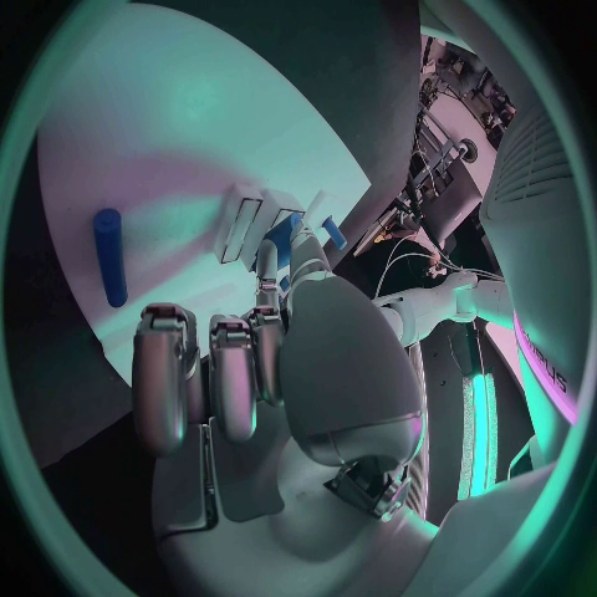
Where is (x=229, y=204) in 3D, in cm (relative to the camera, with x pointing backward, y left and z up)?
(-10.7, 4.5, 5.3)

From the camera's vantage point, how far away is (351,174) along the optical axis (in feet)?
0.64

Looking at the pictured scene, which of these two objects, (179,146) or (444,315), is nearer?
(179,146)

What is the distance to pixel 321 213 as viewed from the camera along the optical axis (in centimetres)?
21.0

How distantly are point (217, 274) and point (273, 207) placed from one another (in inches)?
3.26

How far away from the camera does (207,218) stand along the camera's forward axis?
103 millimetres

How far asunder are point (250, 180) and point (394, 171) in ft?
1.26

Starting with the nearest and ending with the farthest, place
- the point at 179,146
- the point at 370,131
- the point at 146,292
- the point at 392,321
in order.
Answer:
the point at 179,146 → the point at 146,292 → the point at 370,131 → the point at 392,321

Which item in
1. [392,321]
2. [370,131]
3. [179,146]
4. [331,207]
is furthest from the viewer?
[392,321]

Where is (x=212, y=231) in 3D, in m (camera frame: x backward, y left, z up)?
(-0.116, 0.062, 0.040)

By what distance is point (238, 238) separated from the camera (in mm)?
126

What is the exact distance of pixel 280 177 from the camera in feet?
0.41

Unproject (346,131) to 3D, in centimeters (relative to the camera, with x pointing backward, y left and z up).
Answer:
(-12.7, -5.1, 13.0)

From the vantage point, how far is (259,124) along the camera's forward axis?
7.8 centimetres

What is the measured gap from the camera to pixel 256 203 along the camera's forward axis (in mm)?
110

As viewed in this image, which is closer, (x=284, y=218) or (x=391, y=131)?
(x=284, y=218)

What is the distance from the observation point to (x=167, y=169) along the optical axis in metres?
0.06

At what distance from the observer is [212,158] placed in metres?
0.07

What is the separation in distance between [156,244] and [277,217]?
9.0 cm

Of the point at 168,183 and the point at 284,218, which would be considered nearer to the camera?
the point at 168,183

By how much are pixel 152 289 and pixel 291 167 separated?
0.14 metres

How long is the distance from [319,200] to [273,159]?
0.09m

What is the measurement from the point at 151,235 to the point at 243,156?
69 mm
